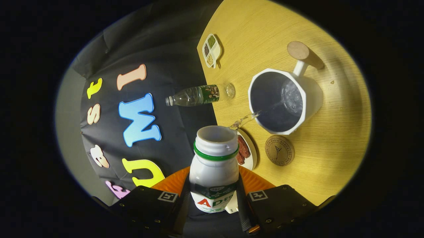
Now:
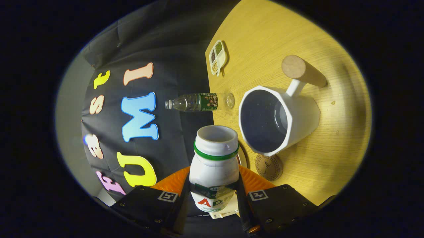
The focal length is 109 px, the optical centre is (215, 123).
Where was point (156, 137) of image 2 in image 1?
[159, 138]
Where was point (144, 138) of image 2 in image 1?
[147, 141]
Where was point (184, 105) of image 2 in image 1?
[185, 100]
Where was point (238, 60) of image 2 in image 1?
[233, 51]
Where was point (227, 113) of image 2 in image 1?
[229, 103]
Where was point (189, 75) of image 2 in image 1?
[183, 71]
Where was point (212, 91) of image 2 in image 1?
[211, 83]
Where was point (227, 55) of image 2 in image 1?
[221, 47]
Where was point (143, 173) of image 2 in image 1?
[151, 176]
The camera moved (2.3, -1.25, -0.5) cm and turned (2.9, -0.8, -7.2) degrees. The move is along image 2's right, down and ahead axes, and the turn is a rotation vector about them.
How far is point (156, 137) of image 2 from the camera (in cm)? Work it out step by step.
Same point in image 1: (159, 138)
Lens distortion: too large to triangulate
Depth by eye ≈ 62.6 cm
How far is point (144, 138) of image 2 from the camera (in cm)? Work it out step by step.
Same point in image 1: (147, 141)
Lens distortion: too large to triangulate
Depth by eye ≈ 59.8 cm
